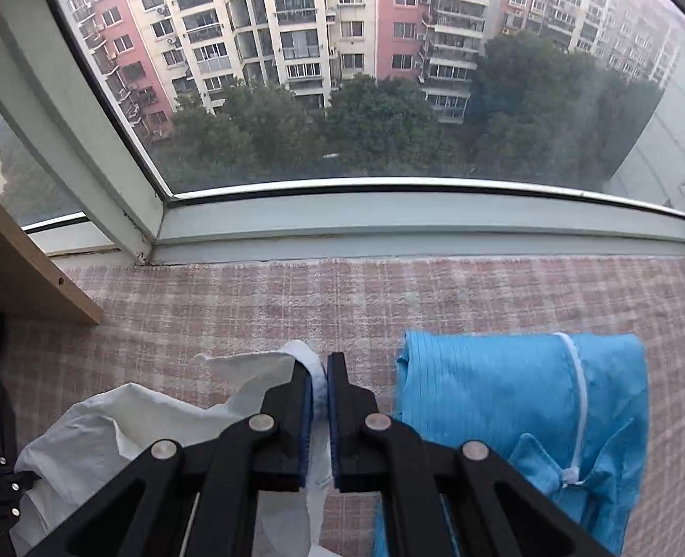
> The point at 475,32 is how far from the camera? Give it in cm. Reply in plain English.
The distance from the camera to the point at 475,32 is 18.8 cm.
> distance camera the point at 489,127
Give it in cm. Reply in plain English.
Measured from the camera, the point at 489,127 is 28.3 cm away.
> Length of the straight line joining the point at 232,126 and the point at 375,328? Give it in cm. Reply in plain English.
The point at 375,328 lies at a distance from the point at 232,126 of about 24.9 cm.
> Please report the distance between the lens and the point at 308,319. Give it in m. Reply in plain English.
The point at 308,319 is at a depth of 0.325 m.
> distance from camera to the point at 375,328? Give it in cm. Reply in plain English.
The depth of the point at 375,328 is 31.9 cm.
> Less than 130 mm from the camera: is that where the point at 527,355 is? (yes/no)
No
